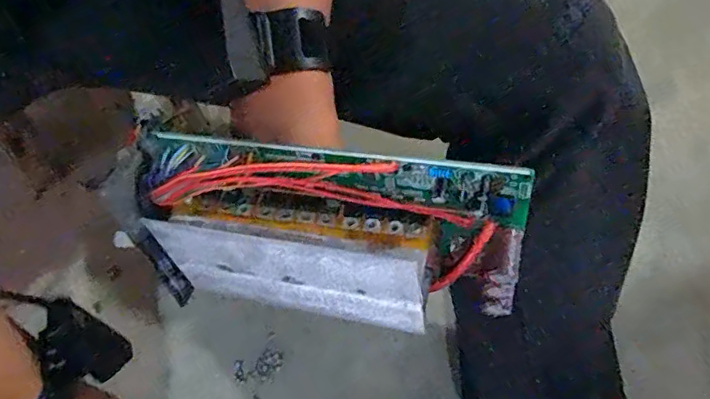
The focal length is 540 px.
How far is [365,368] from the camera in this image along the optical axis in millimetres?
585

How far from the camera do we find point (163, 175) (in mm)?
303

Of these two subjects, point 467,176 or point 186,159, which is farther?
point 186,159

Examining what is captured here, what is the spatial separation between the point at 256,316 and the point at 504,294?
37.8cm

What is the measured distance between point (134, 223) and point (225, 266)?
0.191 feet

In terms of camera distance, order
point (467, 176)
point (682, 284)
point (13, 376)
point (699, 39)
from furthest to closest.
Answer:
point (699, 39), point (682, 284), point (13, 376), point (467, 176)

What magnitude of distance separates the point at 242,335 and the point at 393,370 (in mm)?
169

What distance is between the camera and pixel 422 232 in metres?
0.275

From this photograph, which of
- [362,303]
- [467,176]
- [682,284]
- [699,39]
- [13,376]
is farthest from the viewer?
[699,39]

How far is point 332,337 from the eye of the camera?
58.8 centimetres

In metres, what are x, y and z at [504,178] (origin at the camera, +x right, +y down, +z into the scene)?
(0.069, -0.010, 0.251)

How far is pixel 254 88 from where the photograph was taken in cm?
30.6

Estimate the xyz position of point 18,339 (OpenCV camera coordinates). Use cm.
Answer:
(-22.8, 9.5, 36.8)

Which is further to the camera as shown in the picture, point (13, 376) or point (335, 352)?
point (335, 352)

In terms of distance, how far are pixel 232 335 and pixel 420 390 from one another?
213 mm

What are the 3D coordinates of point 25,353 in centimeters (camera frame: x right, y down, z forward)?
(-22.5, 10.5, 37.1)

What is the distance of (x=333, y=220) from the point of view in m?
0.289

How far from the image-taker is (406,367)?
578 millimetres

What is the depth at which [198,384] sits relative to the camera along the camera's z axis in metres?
0.595

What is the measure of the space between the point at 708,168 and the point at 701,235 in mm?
91

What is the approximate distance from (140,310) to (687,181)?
67.7cm

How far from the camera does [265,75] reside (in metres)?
0.306

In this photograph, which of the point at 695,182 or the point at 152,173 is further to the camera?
the point at 695,182
